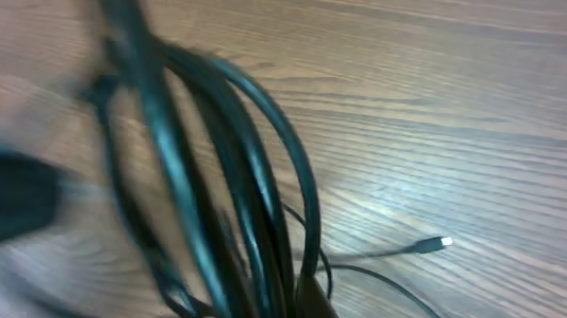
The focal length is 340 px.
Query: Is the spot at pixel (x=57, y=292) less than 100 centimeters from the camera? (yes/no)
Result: Yes.
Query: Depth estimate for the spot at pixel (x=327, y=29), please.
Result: 40.6 centimeters.
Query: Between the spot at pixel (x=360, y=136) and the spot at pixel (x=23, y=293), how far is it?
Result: 46.9 centimeters.
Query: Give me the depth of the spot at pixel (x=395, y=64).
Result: 37.3 centimeters.
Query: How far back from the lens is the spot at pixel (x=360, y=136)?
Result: 36.6 centimeters.
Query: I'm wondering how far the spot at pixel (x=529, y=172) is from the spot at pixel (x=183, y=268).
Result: 36.9 centimeters.
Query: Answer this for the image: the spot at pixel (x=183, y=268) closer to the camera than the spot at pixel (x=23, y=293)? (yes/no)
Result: Yes.
